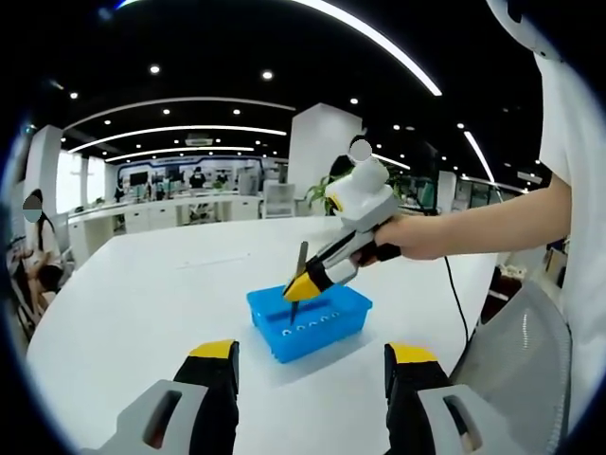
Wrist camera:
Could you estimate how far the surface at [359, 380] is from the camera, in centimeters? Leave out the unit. 21
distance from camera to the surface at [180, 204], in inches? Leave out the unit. 86
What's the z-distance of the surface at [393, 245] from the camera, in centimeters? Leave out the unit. 24
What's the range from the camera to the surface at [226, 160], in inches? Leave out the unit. 175
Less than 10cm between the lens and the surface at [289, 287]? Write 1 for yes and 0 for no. 0
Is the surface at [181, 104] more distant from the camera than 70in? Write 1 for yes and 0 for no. 1
